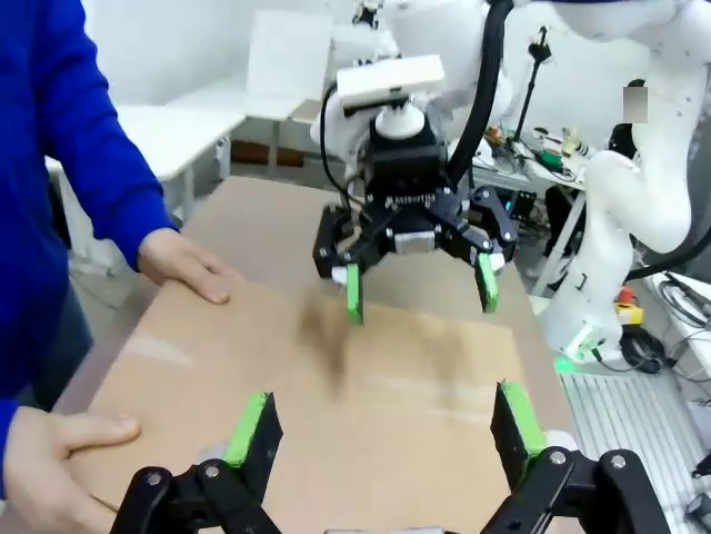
Tell me by how much the spot at pixel (623, 376) is farther from the camera than the spot at pixel (260, 484).
595 mm.
Estimate, in the real 3D scene, the distance from the spot at pixel (221, 59) to the spot at pixel (623, 376).
2851 mm.
Tell me the distance between the camera and the spot at pixel (6, 283).
323 mm.
whether the spot at pixel (304, 444) is farther from the viewer than the spot at pixel (221, 59)
No.
